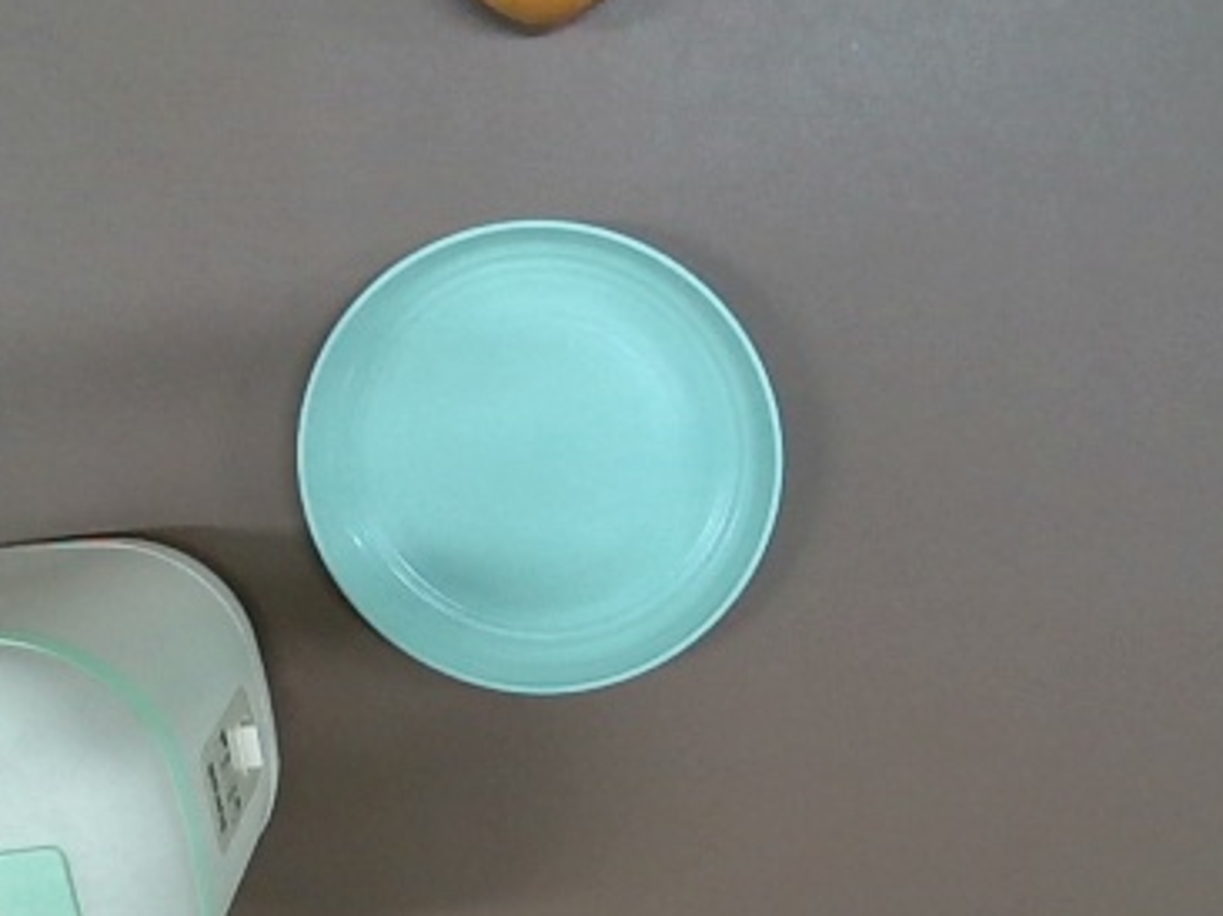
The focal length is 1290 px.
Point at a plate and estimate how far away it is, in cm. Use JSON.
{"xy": [542, 446], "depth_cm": 55.1}
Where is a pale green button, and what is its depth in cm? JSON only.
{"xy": [31, 880], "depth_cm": 40.2}
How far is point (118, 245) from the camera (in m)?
0.529
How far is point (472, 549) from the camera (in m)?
0.562
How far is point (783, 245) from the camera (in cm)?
53.0
